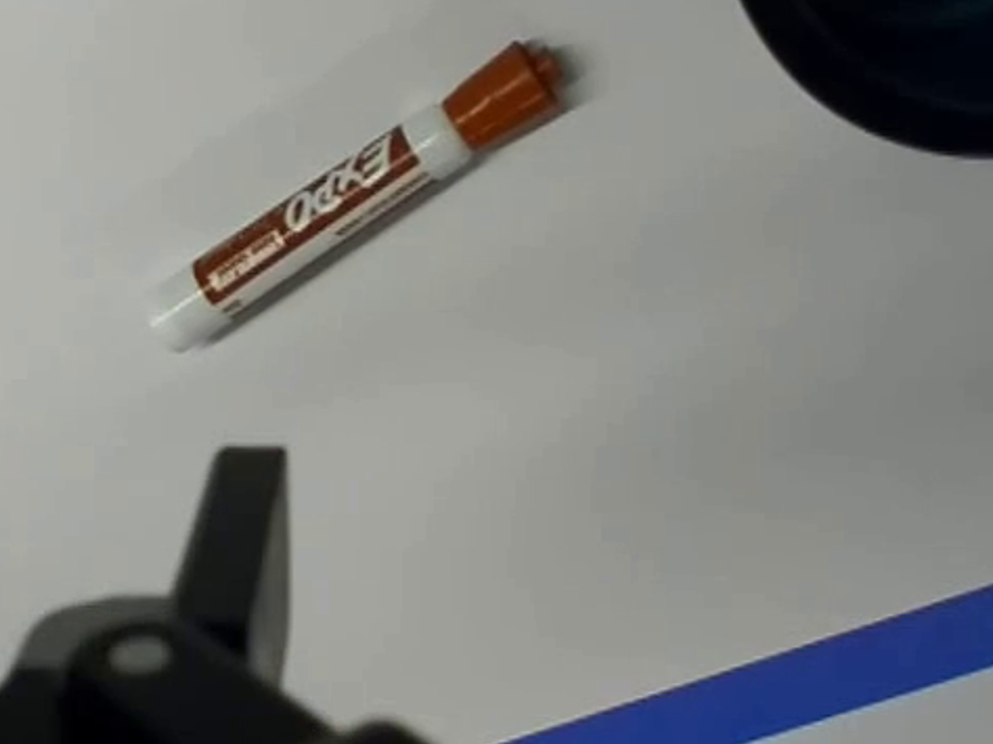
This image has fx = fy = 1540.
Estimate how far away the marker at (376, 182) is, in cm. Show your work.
Actual span: about 12.6 cm
Endpoints: (153, 327), (564, 61)
Span in the image = sqrt((564 - 153)^2 + (327 - 61)^2) = 490 px
Distance = focal length * actual span / span in the image = 1540 * 12.6 / 490 = 39.6 cm
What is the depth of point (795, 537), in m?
0.405
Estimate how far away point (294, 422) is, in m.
0.409
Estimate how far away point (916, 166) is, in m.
0.371
